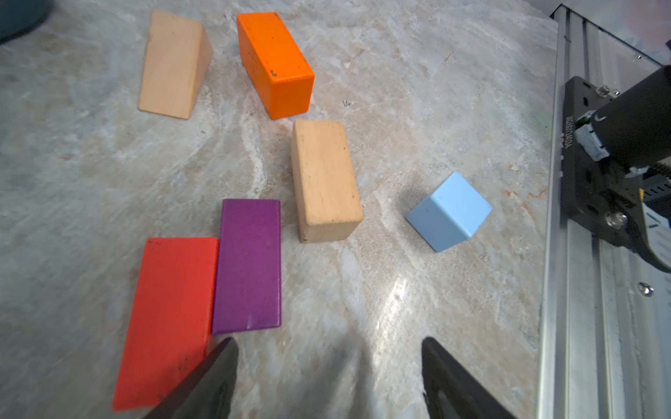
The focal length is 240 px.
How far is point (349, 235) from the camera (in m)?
0.135
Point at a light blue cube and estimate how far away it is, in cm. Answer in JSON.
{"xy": [448, 215], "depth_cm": 13.0}
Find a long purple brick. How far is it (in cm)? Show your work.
Pixel: (248, 287)
Opposite edges: (217, 266), (280, 266)
Apparent span = 280 - 217 = 63 px
True span ≈ 2.8 cm
Depth = focal length · true span / apparent span = 240 · 2.8 / 63 = 10.7 cm
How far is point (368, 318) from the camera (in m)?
0.127
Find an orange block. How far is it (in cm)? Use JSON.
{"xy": [280, 73], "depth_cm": 14.0}
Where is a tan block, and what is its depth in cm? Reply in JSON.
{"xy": [178, 56], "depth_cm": 14.5}
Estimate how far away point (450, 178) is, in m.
0.139
